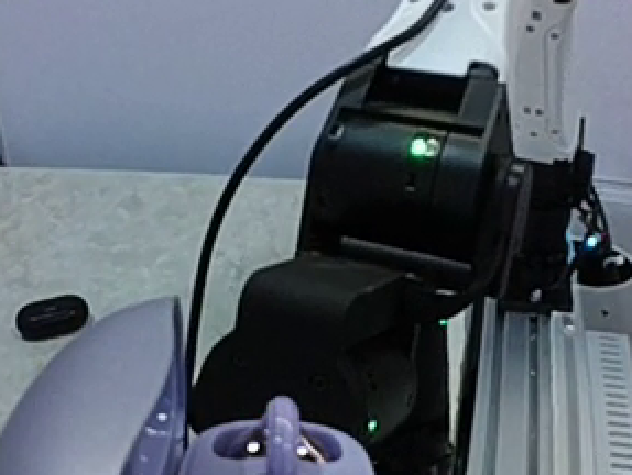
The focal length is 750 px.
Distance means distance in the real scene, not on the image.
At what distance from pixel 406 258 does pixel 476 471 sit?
26.3 centimetres

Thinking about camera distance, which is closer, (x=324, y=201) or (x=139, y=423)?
(x=139, y=423)

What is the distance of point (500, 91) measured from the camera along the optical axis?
10.86 inches

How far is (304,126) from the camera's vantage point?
93.6 centimetres

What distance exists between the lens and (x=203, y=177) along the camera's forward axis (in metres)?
0.931

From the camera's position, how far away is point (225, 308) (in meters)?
0.665

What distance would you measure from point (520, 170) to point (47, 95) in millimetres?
888

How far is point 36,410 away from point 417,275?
21.0 centimetres

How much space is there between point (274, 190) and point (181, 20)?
0.254 metres

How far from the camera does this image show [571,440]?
1.643 feet

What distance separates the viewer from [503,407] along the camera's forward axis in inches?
21.11

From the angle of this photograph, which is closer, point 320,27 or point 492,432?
point 492,432

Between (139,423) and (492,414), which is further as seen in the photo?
(492,414)

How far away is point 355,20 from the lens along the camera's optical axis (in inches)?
34.22

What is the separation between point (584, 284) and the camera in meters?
0.683

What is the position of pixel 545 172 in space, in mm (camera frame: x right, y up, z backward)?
(194, 56, -617)

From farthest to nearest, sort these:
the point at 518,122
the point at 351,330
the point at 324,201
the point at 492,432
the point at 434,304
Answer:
the point at 518,122 > the point at 492,432 > the point at 324,201 > the point at 434,304 > the point at 351,330

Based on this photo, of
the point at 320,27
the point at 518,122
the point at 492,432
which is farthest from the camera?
the point at 320,27

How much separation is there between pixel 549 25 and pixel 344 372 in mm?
358

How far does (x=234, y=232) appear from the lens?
2.612ft

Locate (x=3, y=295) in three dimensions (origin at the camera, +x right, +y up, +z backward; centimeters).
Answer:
(-30.9, -5.5, -69.7)

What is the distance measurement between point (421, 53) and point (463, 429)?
1.019 feet

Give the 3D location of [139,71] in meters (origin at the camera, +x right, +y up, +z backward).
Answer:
(-0.231, 0.223, -0.964)
